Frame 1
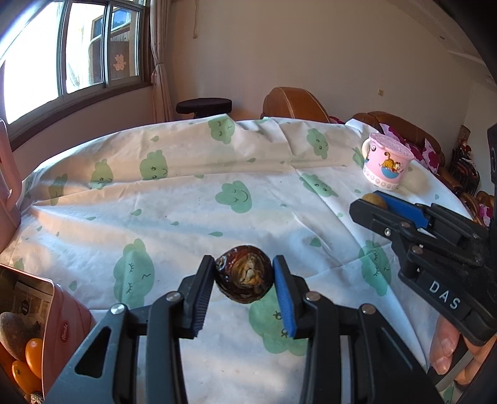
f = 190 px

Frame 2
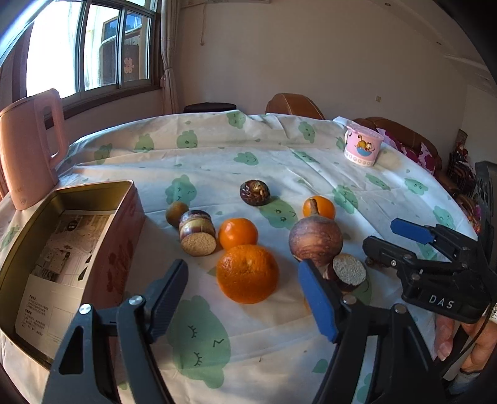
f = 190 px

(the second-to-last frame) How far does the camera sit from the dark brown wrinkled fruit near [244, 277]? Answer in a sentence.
The distance between the lens and the dark brown wrinkled fruit near [244, 277] is 4.0 inches.
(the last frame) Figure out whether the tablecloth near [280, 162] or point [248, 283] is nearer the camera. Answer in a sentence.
Between point [248, 283] and the tablecloth near [280, 162], the one closer to the camera is point [248, 283].
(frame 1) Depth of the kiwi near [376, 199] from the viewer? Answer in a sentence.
The kiwi near [376, 199] sits 4.8 inches from the camera.
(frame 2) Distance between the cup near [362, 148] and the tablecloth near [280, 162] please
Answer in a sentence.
The real-world distance between the cup near [362, 148] and the tablecloth near [280, 162] is approximately 8.6 inches.
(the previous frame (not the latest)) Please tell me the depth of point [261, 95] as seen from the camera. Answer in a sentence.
Point [261, 95] appears at a camera distance of 78.1 inches.
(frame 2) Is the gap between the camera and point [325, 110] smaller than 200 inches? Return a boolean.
true
